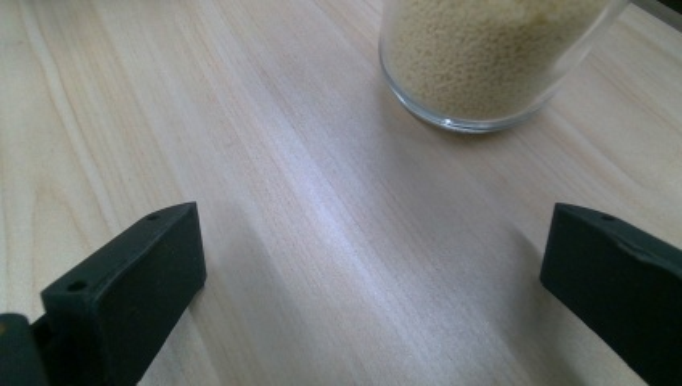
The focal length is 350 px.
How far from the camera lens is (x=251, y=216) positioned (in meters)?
0.151

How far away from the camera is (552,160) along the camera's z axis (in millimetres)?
168

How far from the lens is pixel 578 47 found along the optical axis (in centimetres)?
12.7

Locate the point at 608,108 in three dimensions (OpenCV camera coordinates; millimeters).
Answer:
(142, -45, 184)

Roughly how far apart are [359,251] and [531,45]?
99mm

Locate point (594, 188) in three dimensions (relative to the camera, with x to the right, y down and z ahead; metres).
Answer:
(0.118, -0.002, 0.161)

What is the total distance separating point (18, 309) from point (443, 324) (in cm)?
15.3

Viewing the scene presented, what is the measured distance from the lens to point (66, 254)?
0.141 metres

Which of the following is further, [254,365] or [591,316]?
[254,365]

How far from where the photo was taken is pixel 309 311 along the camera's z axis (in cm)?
13.4

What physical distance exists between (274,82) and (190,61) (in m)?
0.050

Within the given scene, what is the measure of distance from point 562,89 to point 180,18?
223mm

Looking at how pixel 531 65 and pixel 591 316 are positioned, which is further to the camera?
pixel 531 65

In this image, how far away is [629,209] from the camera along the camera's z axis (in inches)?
6.16

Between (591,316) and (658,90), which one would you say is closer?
(591,316)

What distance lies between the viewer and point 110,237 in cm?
14.4

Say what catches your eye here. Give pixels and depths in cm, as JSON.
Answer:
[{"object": "grain jar", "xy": [489, 55], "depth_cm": 12.8}]

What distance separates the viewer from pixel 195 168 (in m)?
0.161
